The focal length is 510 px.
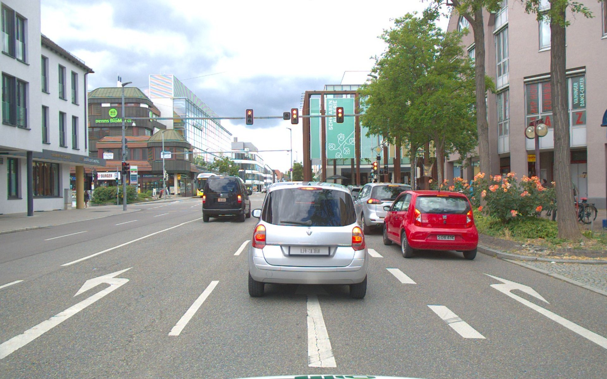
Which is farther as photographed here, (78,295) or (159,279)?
(159,279)

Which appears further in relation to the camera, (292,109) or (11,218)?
(292,109)

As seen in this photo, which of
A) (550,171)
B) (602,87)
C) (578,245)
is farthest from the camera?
(550,171)

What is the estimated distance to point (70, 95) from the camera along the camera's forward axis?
122ft

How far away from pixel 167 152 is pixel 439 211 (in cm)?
6512

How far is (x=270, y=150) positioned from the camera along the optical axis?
2564 inches

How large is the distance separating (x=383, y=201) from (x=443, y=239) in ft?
17.0

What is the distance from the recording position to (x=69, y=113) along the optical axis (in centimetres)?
3707

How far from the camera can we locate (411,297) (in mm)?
6965

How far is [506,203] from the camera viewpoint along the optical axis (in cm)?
1444

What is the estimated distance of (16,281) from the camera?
8.07 metres

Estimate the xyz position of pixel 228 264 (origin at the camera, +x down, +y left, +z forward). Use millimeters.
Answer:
(1444, 1556, 9947)

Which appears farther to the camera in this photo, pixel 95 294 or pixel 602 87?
pixel 602 87

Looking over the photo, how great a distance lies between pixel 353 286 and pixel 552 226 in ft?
29.5

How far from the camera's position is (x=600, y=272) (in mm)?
9344

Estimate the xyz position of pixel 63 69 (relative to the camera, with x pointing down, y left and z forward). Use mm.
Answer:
(-8006, 17602, 36681)

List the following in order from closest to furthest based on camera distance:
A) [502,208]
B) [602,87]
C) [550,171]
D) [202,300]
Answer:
[202,300], [502,208], [602,87], [550,171]

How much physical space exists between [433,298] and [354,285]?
1096 millimetres

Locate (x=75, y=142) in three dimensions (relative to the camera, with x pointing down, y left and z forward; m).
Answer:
(-3.12, 17.57, 38.40)

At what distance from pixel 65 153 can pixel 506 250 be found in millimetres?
33111

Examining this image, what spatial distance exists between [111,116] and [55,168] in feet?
144

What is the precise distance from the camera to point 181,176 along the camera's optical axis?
73311 mm

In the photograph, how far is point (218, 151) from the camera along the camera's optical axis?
2555 inches
